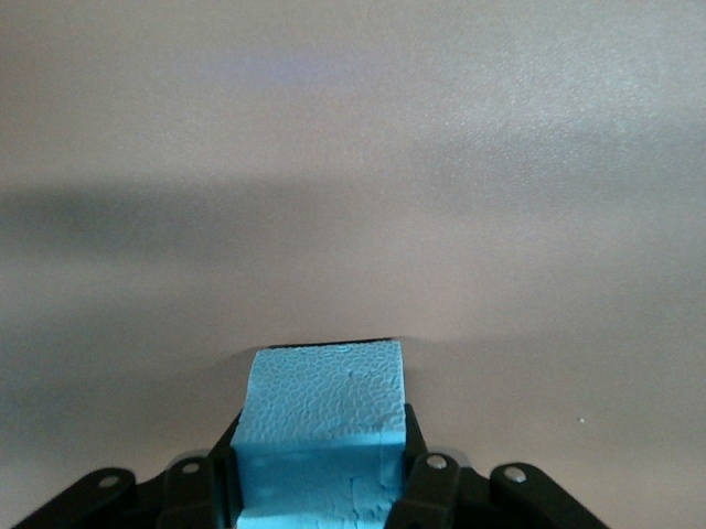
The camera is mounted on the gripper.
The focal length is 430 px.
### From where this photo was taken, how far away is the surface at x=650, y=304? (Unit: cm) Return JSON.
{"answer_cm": 17.3}

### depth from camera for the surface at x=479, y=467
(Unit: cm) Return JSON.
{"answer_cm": 19.3}

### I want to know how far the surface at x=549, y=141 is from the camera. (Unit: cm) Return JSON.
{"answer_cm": 15.8}

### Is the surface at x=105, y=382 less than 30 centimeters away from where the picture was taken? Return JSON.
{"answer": true}

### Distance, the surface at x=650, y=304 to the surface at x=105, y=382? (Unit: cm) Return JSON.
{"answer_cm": 23.4}

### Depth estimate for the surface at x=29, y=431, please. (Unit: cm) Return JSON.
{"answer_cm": 19.4}

